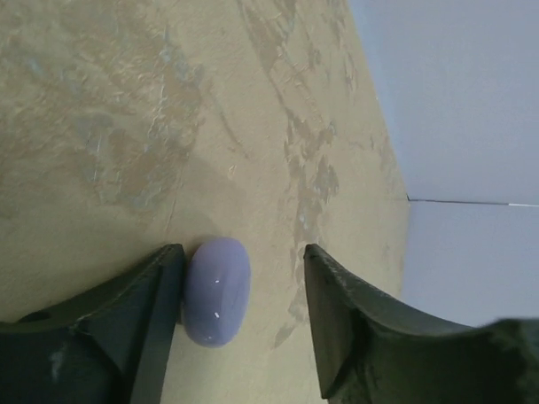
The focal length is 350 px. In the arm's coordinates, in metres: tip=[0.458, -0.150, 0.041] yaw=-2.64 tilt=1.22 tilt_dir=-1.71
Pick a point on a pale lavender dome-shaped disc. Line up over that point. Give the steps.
Pale lavender dome-shaped disc: pixel (218, 275)
Going straight down, the gripper lands at: (226, 250)
Offset right in the picture ≈ -0.008 m
Offset up in the picture ≈ -0.010 m
Picture right, in the arm's axes = (cos(yaw), sin(yaw)) = (cos(-2.64), sin(-2.64)) = (-0.877, -0.481)
Picture up, in the arm's axes = (-sin(yaw), cos(yaw)) = (0.481, -0.877)
Move = offset right × picture right + offset up × picture up = -0.008 × (-0.877, -0.481) + (-0.010) × (0.481, -0.877) = (0.002, 0.013) m
Target = tip + move = (0.458, -0.150) + (0.002, 0.013) = (0.460, -0.137) m
Length of the move = √(0.002² + 0.013²) = 0.013 m
Already lined up (within 0.02 m)? 0.013 < 0.02, so yes
